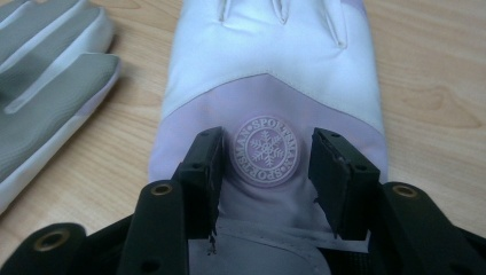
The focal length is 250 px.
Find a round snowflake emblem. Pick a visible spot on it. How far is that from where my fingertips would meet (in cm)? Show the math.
Where the fingertips would meet: pixel (262, 151), depth ≈ 11.2 cm
Round snowflake emblem: pixel (266, 150), depth ≈ 9.4 cm
Forward = object depth - fingertip depth = 9.4 - 11.2 = -1.8 cm
Right of the fingertips ≈ 0.0 cm
Down from the fingertips ≈ -0.1 cm
Distance = sqrt(forward^2 + right^2 + down^2) = sqrt((-1.8)^2 + 0.0^2 + (-0.1)^2) = 1.8 cm
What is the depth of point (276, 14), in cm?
10.8
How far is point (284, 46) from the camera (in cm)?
10.0
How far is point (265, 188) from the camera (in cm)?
9.3
